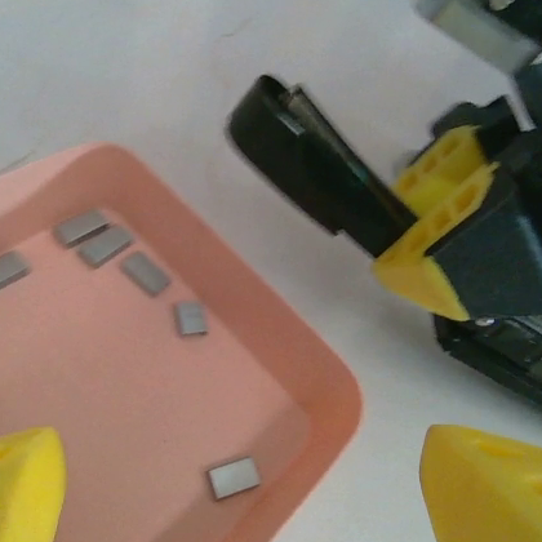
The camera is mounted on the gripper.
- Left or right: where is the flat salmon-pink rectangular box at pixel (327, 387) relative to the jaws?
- right
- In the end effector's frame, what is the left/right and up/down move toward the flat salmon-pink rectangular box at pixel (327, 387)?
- right: 1.5 in; down: 2.8 in
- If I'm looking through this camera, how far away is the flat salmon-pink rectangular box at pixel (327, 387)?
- 8.6 in
